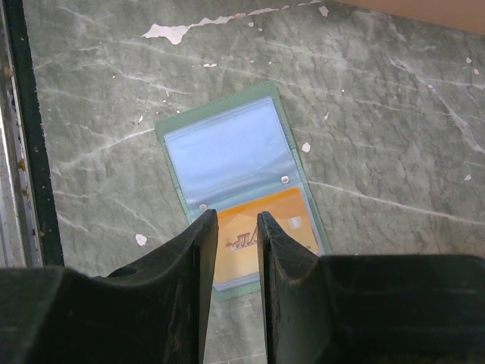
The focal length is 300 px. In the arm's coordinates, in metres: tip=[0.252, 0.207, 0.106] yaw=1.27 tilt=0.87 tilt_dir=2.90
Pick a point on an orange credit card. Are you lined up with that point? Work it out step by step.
Orange credit card: pixel (236, 261)
Spot straight below the gripper: (252, 199)
Error right in the image: about -0.011 m
Error up in the image: about -0.048 m
Image right, in the arm's axes = (cos(yaw), sin(yaw)) = (cos(1.27), sin(1.27)) = (0.296, 0.955)
Image up, in the arm's axes = (-sin(yaw), cos(yaw)) = (-0.955, 0.296)
Move = error right * image right + error up * image up = -0.011 * (0.296, 0.955) + (-0.048) * (-0.955, 0.296) = (0.043, -0.025) m
Target = tip + move = (0.252, 0.207) + (0.043, -0.025) = (0.295, 0.182) m
Length of the move = sqrt(0.043^2 + (-0.025)^2) = 0.050 m
Lined up (within 0.02 m)? 0.050 >= 0.02, so no
